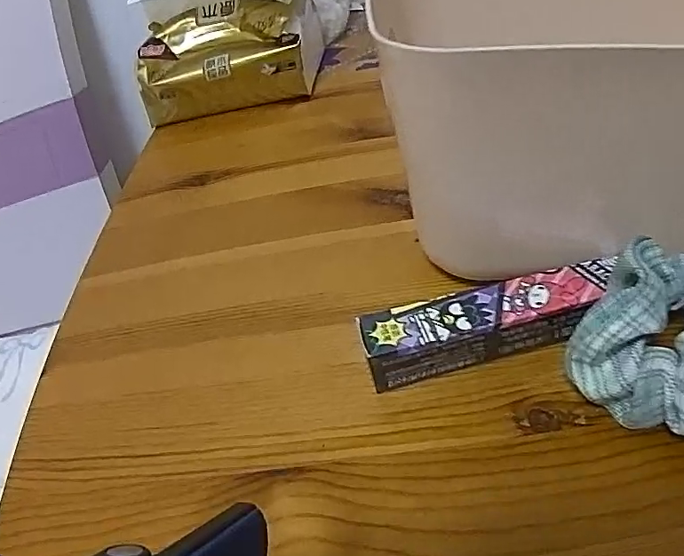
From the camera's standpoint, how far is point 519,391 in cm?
25.3

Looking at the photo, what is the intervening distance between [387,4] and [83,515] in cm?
29.2

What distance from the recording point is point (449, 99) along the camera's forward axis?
0.23 meters

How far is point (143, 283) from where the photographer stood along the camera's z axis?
0.36 m

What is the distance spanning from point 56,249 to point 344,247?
51.0 centimetres

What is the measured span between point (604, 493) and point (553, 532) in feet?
0.08

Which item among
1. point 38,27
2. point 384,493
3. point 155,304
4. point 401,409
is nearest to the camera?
point 384,493

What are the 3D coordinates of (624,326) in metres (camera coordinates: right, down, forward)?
(0.098, 0.016, 0.218)

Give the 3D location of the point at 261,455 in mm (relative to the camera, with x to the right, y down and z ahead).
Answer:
(-33, 69, 257)

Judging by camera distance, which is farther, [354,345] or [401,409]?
[354,345]

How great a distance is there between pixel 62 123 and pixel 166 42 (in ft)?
0.71

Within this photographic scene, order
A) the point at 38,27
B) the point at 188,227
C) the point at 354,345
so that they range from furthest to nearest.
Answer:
the point at 38,27, the point at 188,227, the point at 354,345

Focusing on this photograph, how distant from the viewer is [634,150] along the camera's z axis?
0.23 meters

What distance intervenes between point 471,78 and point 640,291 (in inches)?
3.80

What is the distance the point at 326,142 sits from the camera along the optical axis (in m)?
0.44

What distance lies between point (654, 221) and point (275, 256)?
19.3cm

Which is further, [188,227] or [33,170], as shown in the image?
[33,170]

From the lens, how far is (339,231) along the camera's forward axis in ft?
1.18

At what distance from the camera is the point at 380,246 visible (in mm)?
342

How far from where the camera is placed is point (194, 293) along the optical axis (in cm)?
34.7

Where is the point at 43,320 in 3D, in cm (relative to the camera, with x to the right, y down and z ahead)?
(-38.3, 4.2, 78.5)

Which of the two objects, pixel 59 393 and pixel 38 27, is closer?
pixel 59 393

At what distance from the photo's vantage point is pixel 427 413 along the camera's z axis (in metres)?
0.26
